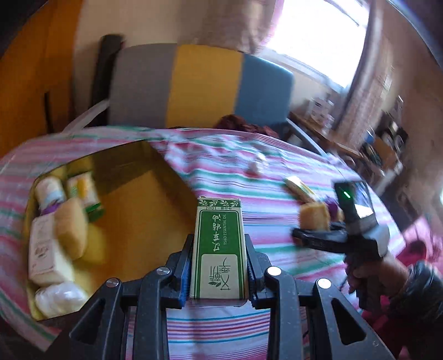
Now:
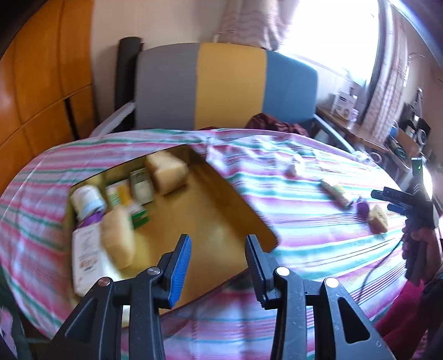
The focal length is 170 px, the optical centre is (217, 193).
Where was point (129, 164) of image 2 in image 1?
[89, 158]
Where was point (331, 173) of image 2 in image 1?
[297, 173]
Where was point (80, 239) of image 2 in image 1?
[36, 227]
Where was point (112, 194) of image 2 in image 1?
[72, 186]
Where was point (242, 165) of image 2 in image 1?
[202, 162]
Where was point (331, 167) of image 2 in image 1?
[297, 167]
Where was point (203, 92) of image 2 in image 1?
[175, 92]
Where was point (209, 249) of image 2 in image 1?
[158, 244]
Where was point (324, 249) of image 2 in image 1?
[284, 248]
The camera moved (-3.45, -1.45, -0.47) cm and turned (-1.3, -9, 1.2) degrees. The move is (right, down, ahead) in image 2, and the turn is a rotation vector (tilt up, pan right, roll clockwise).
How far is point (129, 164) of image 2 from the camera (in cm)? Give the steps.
Same point in image 1: (89, 158)
Lens distortion: too large to triangulate
Depth by eye ~ 30.2 cm
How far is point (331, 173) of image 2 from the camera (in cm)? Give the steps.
Same point in image 1: (297, 173)
Lens distortion: too large to triangulate
Depth by eye ~ 43.2 cm
